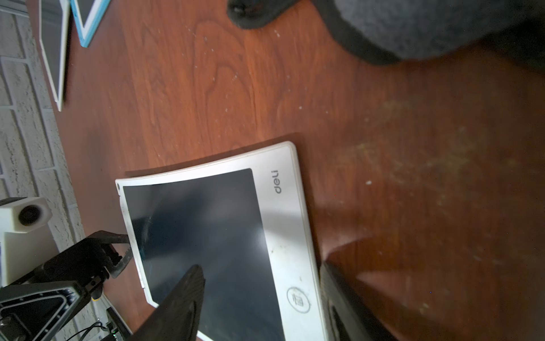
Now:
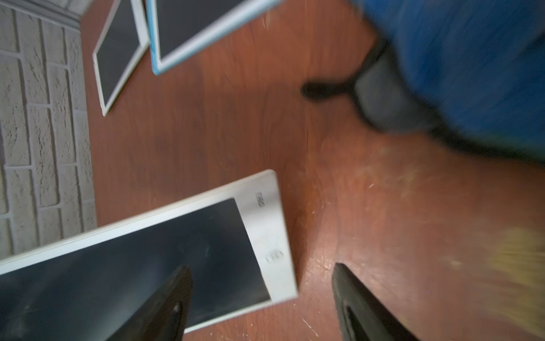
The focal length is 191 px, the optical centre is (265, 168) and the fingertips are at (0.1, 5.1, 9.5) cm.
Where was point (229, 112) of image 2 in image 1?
[157, 79]
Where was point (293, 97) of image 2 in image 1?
[227, 32]
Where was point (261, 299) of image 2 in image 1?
out of view
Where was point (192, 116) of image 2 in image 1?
[125, 96]
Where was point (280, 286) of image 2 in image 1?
out of view
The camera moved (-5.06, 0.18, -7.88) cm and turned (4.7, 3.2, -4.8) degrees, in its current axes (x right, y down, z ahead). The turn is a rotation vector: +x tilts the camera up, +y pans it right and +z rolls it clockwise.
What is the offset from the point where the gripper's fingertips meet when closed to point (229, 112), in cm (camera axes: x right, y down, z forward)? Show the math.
Match in image 1: (157, 79)
Lens distortion: small
Corrected for the turn = (157, 79) rotated by (-4.7, -3.2, 4.8) degrees = (154, 86)
Parallax in x = 154 − 229 = -75 px
Pixels from centre = 154 − 265 = -111 px
Depth = (focal length × move right − pixels from centre × move ahead) / parallax = (191 × (-5.06) − (-111) × (-7.88)) / (-75) = (-966.46 − 874.68) / (-75) = -1841.14 / (-75) = 24.5 cm
Right of the camera ≈ -4.6 cm
Down from the camera ≈ -6.7 cm
From the fingertips = (right, down, depth) − fingertips = (-4.6, -6.7, 24.5) − (0.1, 5.1, 9.5) = (-4.7, -11.8, 15.0) cm
Would closing now pinch that exact spot? no
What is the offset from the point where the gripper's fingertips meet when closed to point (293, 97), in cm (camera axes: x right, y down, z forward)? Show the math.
Match in image 1: (227, 32)
Lens distortion: small
Corrected for the turn = (227, 32) rotated by (-4.7, -3.2, 4.8) degrees = (229, 50)
Parallax in x = 229 − 293 = -64 px
Pixels from centre = 229 − 265 = -36 px
Depth = (focal length × move right − pixels from centre × move ahead) / parallax = (191 × (-5.06) − (-36) × (-7.88)) / (-64) = (-966.46 − 283.68) / (-64) = -1250.14 / (-64) = 19.5 cm
Right of the camera ≈ 2.8 cm
Down from the camera ≈ -6.8 cm
From the fingertips = (right, down, depth) − fingertips = (2.8, -6.8, 19.5) − (0.1, 5.1, 9.5) = (2.7, -11.9, 10.0) cm
Would closing now pinch that exact spot? no
